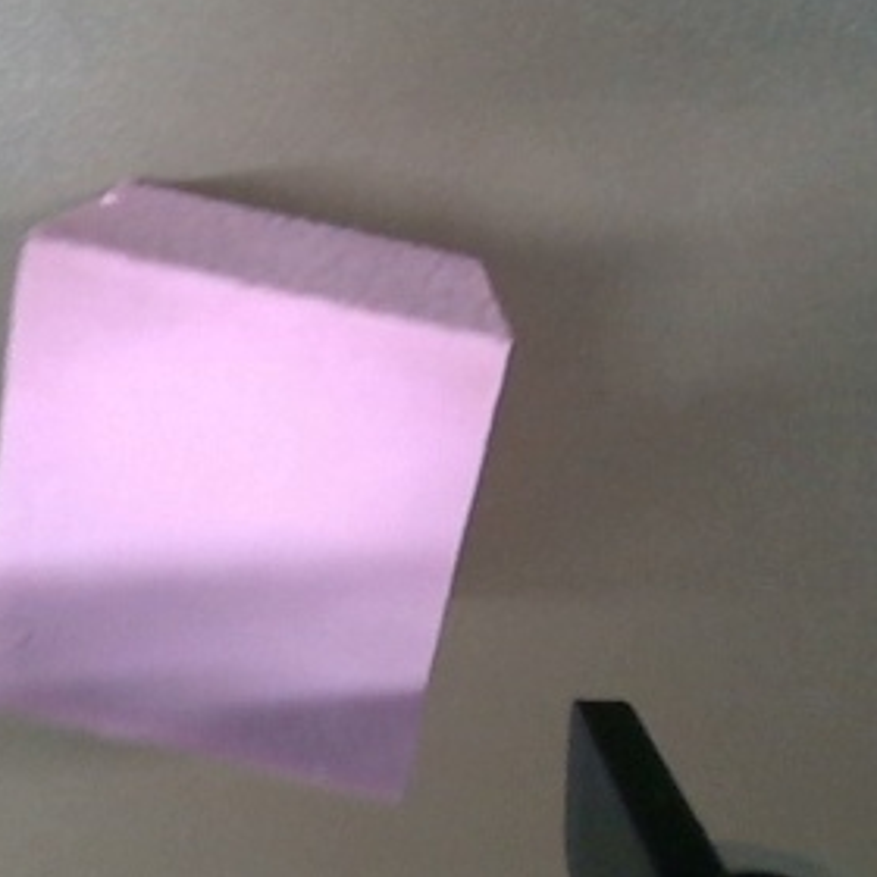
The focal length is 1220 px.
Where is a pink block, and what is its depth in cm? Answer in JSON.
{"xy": [249, 405], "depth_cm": 14.5}
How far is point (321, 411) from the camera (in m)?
0.14
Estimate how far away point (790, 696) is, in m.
0.21
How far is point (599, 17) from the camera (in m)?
0.19
